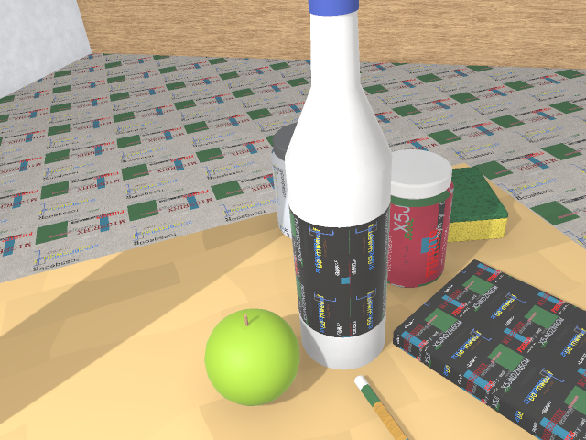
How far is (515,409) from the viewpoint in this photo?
0.378 meters

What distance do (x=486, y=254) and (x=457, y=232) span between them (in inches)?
1.49

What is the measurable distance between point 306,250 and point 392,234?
12.9cm

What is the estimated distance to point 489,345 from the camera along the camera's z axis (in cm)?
42.7

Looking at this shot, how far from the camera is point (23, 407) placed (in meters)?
0.431

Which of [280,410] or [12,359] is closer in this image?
[280,410]

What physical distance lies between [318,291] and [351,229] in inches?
2.62

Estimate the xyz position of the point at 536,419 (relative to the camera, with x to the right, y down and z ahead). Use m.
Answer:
(0.175, 0.144, 0.369)

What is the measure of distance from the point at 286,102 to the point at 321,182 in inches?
96.01

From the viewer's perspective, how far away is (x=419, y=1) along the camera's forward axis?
2840 mm

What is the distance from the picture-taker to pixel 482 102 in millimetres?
2509

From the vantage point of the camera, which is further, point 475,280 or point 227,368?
point 475,280

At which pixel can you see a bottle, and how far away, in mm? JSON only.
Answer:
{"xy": [339, 200], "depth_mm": 340}

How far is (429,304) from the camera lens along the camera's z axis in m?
0.470

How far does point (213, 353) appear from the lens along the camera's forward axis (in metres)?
0.389

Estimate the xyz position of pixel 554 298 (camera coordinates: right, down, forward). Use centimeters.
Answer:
(23.7, 7.1, 46.5)

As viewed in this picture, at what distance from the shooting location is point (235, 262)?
1.866ft
